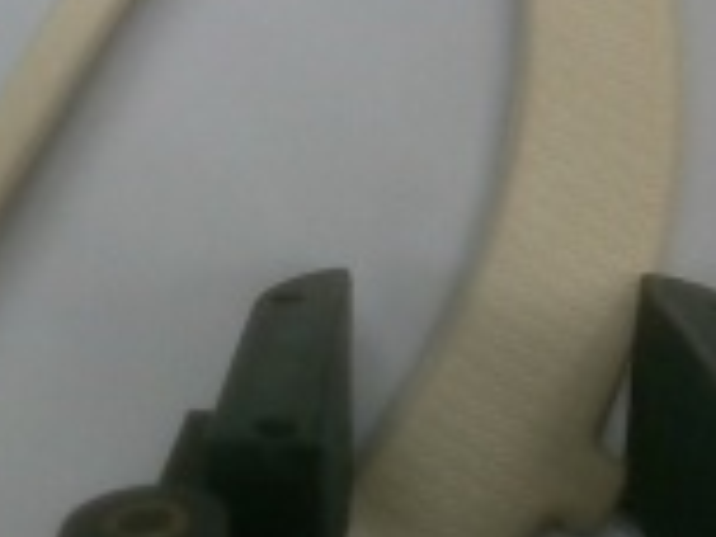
In camera coordinates, the surface at (398, 49) has a depth of 11 cm.
Comparing the surface at (374, 431) and the surface at (252, 534), the smaller distance from the camera belongs to the surface at (252, 534).
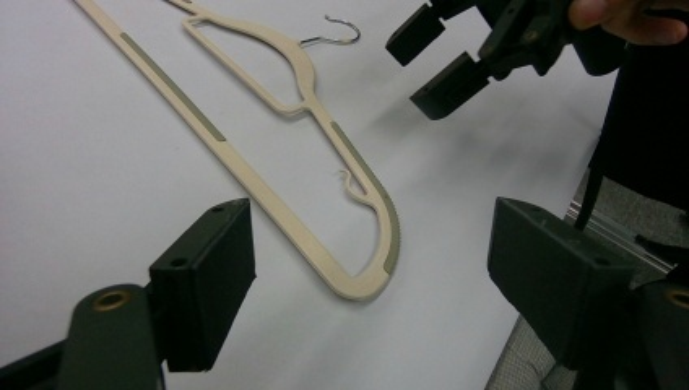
In camera coordinates, the surface at (177, 54) has a depth of 29 cm.
Comparing the surface at (551, 57) and the surface at (350, 210), the smaller distance from the camera belongs to the surface at (551, 57).
